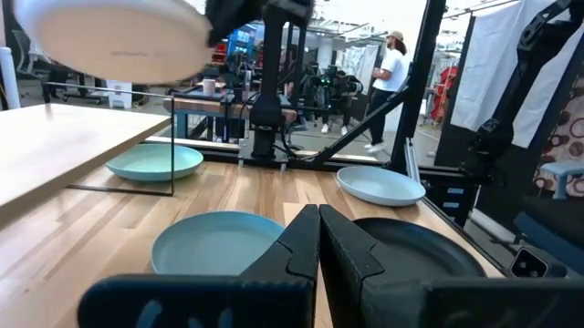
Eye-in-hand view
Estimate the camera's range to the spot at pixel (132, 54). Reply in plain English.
The spot at pixel (132, 54) sits about 29.8 cm away.

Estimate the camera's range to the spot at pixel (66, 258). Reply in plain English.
The spot at pixel (66, 258) sits about 35.7 cm away.

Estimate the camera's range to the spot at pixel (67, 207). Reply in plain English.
The spot at pixel (67, 207) sits about 46.8 cm away.

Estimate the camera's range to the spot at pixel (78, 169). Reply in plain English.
The spot at pixel (78, 169) sits about 25.9 cm away.

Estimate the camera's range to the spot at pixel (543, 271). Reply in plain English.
The spot at pixel (543, 271) sits about 37.9 cm away.

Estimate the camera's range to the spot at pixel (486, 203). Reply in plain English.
The spot at pixel (486, 203) sits about 269.8 cm away.

